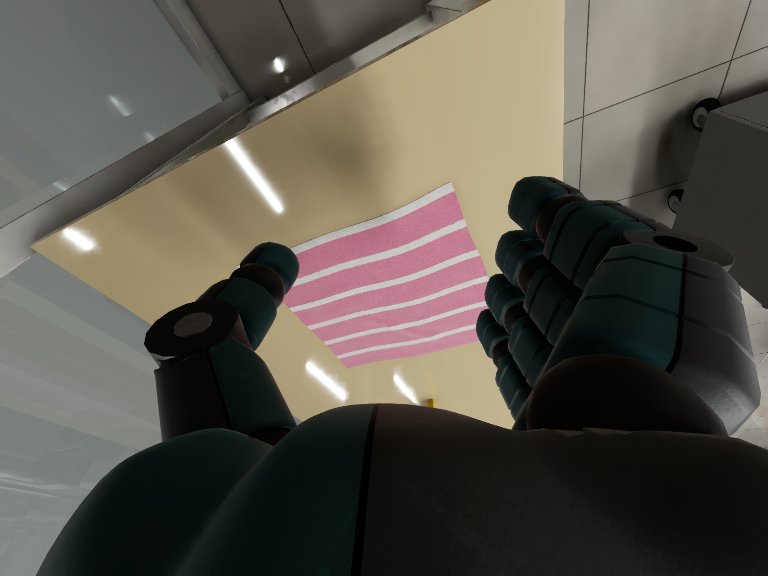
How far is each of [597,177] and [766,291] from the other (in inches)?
23.81

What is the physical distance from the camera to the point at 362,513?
0.024 meters

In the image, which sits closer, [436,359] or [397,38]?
[436,359]

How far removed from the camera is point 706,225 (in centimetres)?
98.8

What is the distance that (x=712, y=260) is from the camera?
2.90 inches

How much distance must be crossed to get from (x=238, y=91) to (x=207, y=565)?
1252 millimetres

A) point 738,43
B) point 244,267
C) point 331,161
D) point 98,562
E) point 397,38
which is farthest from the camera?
point 738,43

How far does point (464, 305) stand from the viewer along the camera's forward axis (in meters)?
0.442

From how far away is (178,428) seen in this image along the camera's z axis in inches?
3.10

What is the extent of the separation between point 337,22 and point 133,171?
0.717 meters

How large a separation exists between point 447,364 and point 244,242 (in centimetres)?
41.9

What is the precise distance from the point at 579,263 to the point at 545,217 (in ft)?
0.092

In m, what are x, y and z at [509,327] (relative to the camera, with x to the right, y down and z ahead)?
(0.067, 0.021, 0.153)

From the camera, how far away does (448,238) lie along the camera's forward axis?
0.357 metres

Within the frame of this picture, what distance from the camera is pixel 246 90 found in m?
0.980

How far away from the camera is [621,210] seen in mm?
99

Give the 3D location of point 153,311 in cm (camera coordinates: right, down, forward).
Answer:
(-38.7, 3.9, 48.4)

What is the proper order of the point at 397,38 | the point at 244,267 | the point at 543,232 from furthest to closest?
the point at 397,38 → the point at 244,267 → the point at 543,232

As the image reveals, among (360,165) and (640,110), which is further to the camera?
(640,110)

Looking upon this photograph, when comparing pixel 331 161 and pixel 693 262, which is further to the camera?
pixel 331 161

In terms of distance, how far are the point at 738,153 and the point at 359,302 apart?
3.863 feet

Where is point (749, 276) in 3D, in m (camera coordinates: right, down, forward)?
(1.121, -0.035, 0.884)

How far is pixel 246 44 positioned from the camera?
2.934 ft
